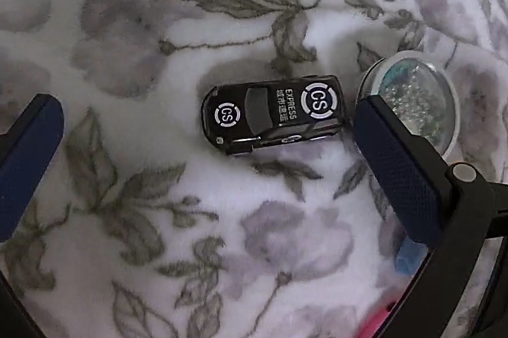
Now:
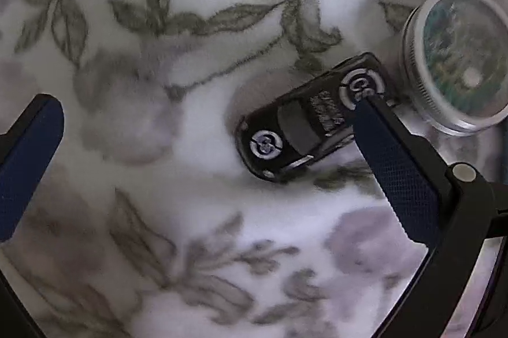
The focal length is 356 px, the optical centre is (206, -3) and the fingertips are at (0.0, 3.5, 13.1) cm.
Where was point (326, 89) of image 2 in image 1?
[292, 88]
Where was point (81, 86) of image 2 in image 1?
[88, 13]
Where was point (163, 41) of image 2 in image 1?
[172, 1]
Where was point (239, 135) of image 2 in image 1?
[207, 99]
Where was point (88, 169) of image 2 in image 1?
[69, 82]
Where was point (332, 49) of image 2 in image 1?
[305, 63]
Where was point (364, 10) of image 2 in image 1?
[342, 42]
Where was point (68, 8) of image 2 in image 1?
out of view
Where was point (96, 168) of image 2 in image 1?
[76, 83]
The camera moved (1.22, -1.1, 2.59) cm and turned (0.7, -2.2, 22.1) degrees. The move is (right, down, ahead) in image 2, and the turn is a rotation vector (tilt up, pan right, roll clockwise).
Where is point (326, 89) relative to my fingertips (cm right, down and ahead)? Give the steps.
Match in image 1: (292, 88)
Lens distortion: too large to triangulate
Depth ≈ 12.8 cm
Right of the camera ≈ 4.6 cm
Down from the camera ≈ 3.6 cm
From the fingertips = (right, down, depth) - fingertips = (4.6, 3.6, 12.8) - (0.0, 3.5, 13.1) = (4.6, 0.1, -0.3) cm
Between the fingers? maybe
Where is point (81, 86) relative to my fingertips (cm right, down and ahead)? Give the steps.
Match in image 1: (88, 13)
Lens distortion: too large to triangulate
Depth ≈ 16.1 cm
Right of the camera ≈ -6.0 cm
Down from the camera ≈ 4.3 cm
From the fingertips = (right, down, depth) - fingertips = (-6.0, 4.3, 16.1) - (0.0, 3.5, 13.1) = (-6.0, 0.8, 3.0) cm
Between the fingers? no
